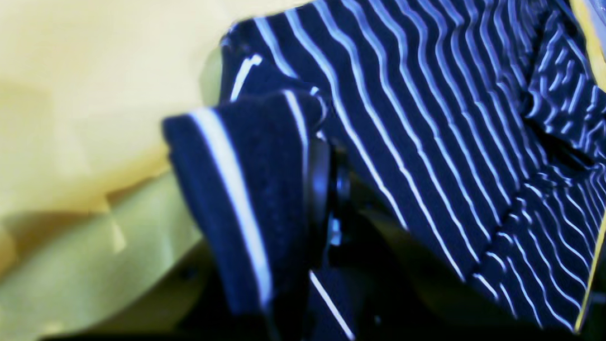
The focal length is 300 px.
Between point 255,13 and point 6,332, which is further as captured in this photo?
point 255,13

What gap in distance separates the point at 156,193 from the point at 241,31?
0.093m

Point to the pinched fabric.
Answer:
[241, 198]

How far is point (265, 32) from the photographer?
0.172 metres

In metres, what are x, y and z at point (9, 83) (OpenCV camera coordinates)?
(-0.105, -0.031, 0.109)

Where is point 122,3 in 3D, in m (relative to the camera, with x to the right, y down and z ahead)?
(-0.077, -0.071, 0.131)

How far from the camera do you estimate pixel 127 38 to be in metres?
0.130

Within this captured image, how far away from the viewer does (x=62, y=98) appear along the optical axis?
0.116 m

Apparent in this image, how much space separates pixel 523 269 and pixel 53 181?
34.4 centimetres

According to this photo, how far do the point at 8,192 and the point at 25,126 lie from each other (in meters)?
0.024

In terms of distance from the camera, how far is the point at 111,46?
12.7 centimetres

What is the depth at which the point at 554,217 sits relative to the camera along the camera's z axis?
1.071 feet

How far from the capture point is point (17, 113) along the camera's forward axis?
0.356ft

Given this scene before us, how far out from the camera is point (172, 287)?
6.3cm

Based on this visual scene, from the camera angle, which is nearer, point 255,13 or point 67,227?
point 67,227

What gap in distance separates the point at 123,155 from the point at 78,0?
6.5 cm

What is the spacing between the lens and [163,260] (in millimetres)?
123
